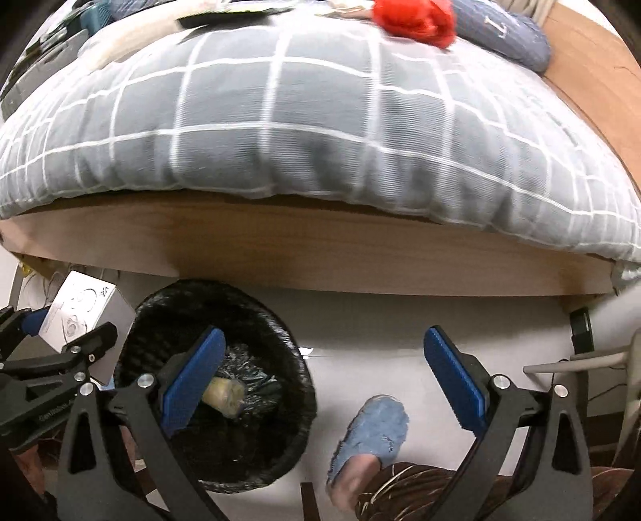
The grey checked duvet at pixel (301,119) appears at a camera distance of 9.4 centimeters.
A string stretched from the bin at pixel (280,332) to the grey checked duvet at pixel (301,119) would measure 24.2 centimeters.
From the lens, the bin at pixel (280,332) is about 28.3 centimeters away.
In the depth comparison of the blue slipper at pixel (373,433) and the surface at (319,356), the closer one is the blue slipper at pixel (373,433).
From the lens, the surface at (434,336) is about 10.0 centimeters away.
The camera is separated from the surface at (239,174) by 10.8 centimeters.
